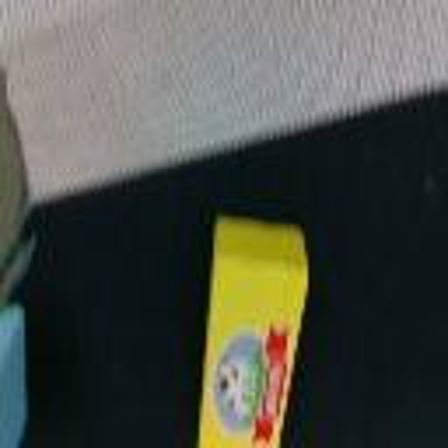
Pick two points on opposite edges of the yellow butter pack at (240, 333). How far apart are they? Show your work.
Physical size ≈ 3.4 cm
Edges: (206, 331), (294, 338)
Apparent size = √((294 − 206)² + (338 − 331)²) = 88 px
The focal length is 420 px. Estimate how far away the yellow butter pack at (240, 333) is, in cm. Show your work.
Depth = focal length × physical size ÷ apparent size = 420 × 3.4 ÷ 88 = 16.2 cm
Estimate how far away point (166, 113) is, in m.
0.155
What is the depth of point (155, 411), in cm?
20.9
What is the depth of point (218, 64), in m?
0.148
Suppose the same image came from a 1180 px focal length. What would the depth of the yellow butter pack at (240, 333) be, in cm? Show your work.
Depth = focal length × physical size ÷ apparent size = 1180 × 3.4 ÷ 88 = 45.6 cm
